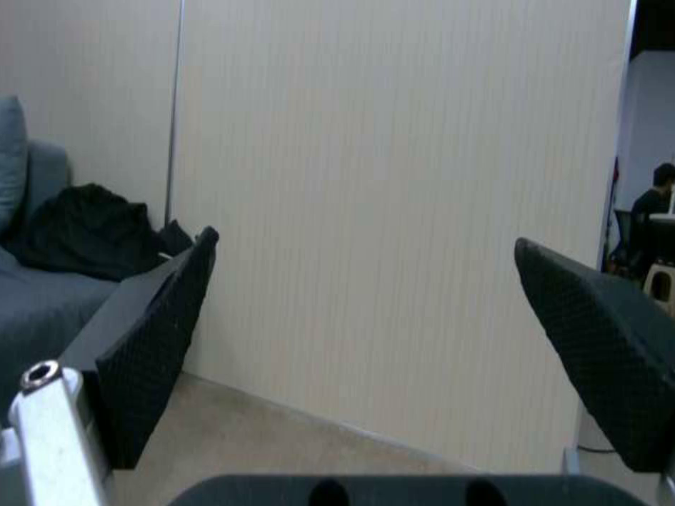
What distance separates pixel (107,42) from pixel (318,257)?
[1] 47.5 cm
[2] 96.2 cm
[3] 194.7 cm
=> 2
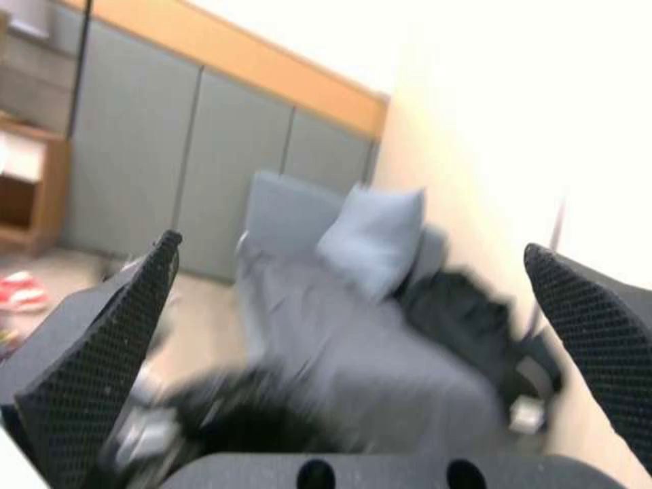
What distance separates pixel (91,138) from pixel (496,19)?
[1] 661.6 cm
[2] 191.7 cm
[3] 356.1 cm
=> 2
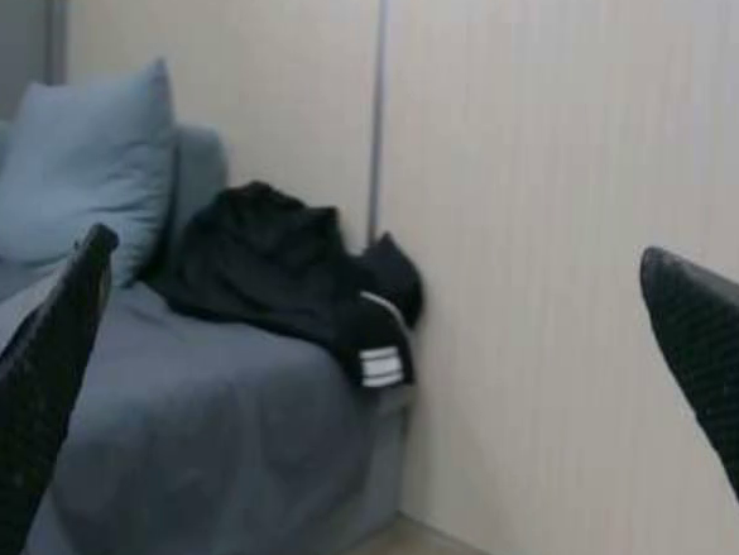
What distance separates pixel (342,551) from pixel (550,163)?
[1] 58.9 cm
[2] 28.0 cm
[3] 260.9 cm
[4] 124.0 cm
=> 1
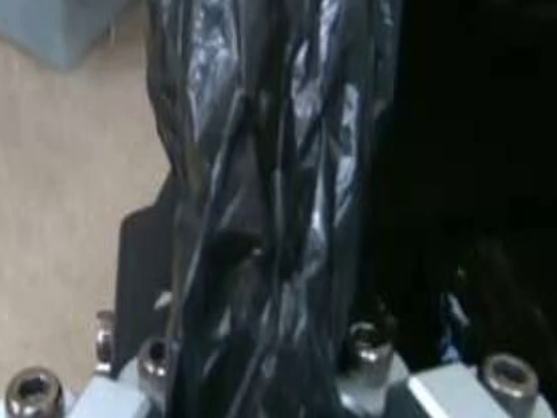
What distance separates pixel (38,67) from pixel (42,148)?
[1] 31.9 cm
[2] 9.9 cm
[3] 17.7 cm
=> 2
